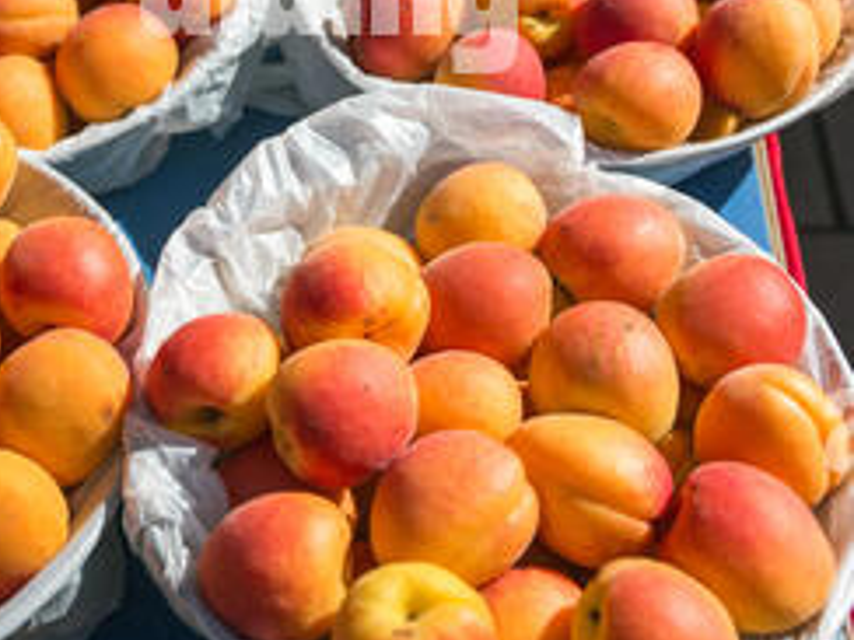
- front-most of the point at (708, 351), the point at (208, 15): point at (708, 351)
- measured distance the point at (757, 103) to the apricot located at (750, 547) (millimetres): 216
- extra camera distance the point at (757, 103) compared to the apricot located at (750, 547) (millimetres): 156
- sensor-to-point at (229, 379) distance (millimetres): 802
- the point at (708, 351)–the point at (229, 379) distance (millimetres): 175
